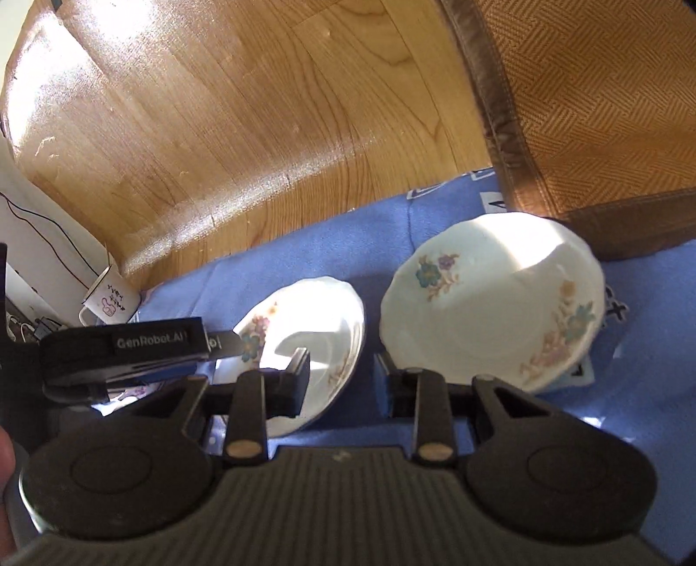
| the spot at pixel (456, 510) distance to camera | 4 centimetres |
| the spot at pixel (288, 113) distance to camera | 32 centimetres |
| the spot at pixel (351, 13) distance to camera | 23 centimetres |
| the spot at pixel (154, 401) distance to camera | 7 centimetres |
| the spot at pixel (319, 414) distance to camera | 15 centimetres |
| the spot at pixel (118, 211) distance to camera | 48 centimetres |
